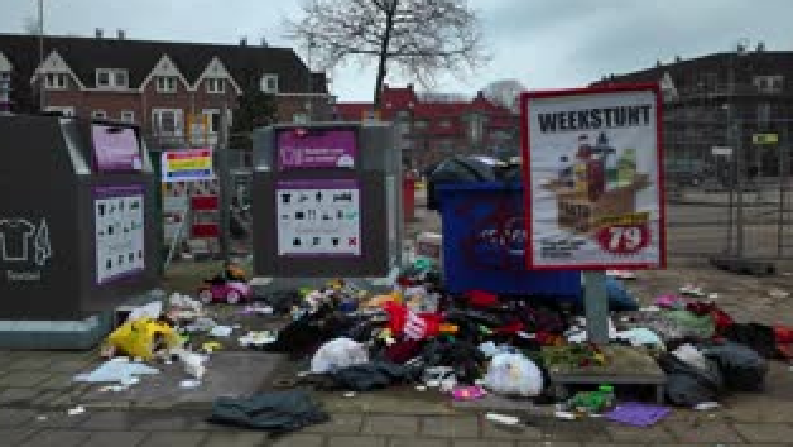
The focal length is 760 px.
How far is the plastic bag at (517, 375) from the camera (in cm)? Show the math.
Endpoints: (483, 379), (544, 379)
True span ≈ 39.3 cm
Span in pixels = 544 − 483 = 61 px
Depth = focal length × true span / span in pixels = 760 × 39.3 / 61 = 489.6 cm
